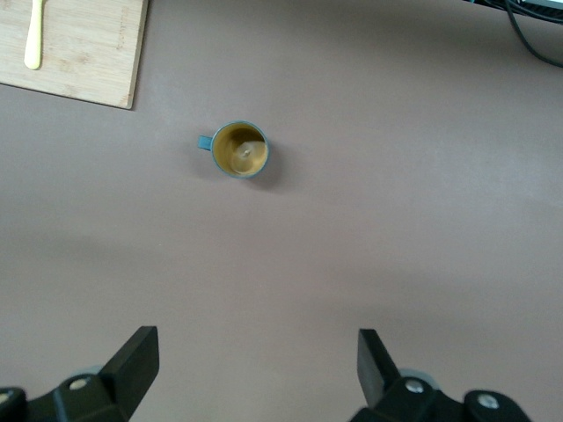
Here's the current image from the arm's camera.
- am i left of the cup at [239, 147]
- No.
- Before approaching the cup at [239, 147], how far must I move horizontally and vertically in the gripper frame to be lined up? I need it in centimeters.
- 5.9 cm to the left; 12.1 cm up.
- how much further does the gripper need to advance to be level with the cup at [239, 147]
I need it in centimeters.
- 42.8 cm.
